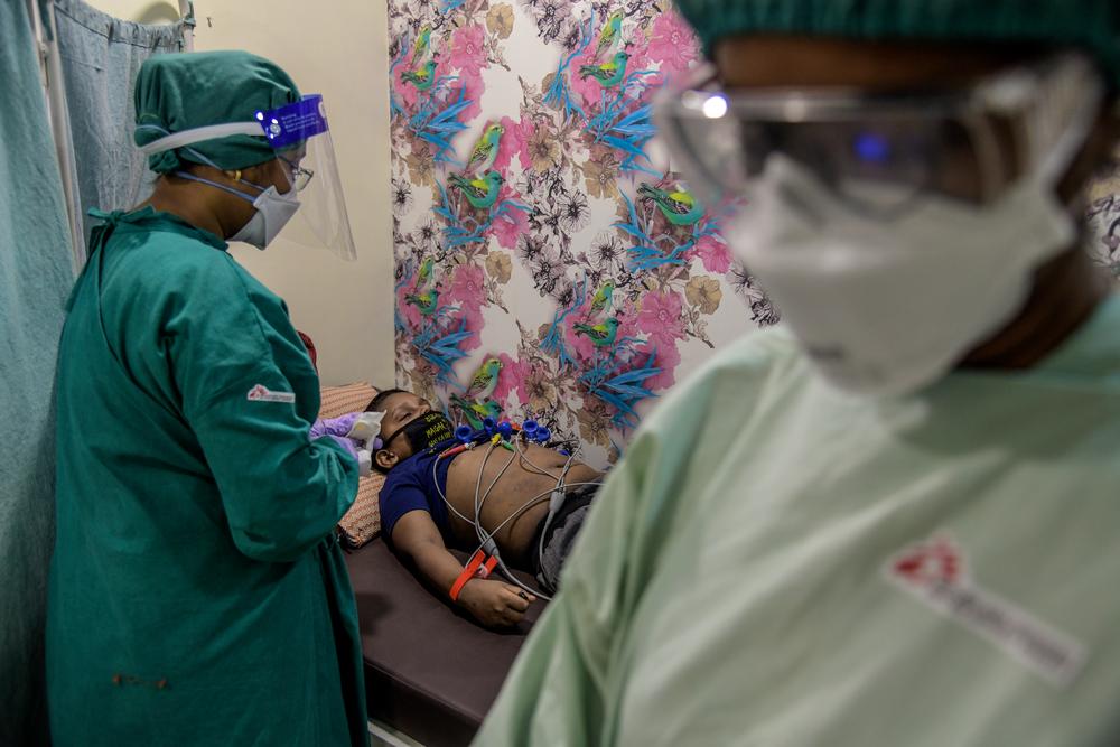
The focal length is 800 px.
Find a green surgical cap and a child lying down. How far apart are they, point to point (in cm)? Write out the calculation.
Green surgical cap: pixel (208, 104), depth: about 96.6 cm
Child lying down: pixel (476, 504), depth: about 153.0 cm
Offset across the image: about 63.3 cm
Depth offset = 153.0 - 96.6 = 56.4 cm
Straight-line distance = sqrt(offset across the image^2 + depth offset^2) = sqrt(63.3^2 + 56.4^2) = 84.8 cm
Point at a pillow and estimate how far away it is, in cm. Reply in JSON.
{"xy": [366, 485], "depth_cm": 162.1}
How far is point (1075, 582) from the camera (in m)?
0.443
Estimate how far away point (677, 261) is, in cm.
157.0
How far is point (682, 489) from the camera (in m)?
0.571
